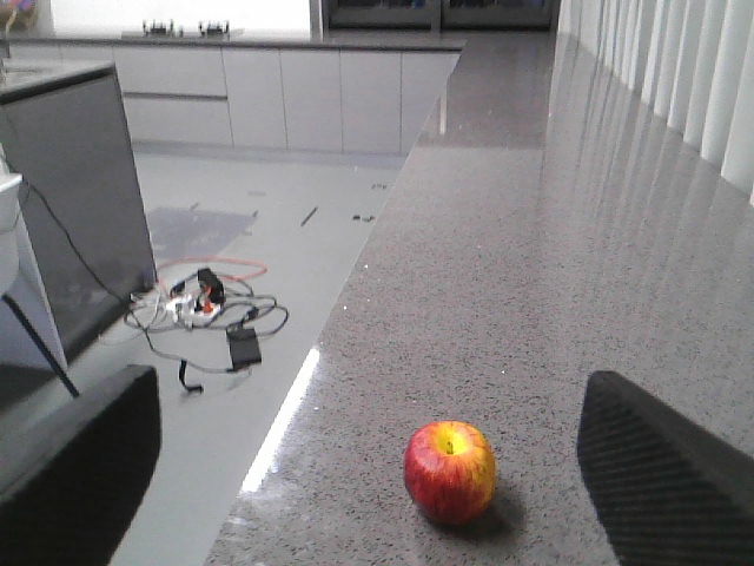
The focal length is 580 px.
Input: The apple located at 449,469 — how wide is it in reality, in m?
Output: Approximately 0.069 m.
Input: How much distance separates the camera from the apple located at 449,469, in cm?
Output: It's about 42.8 cm away.
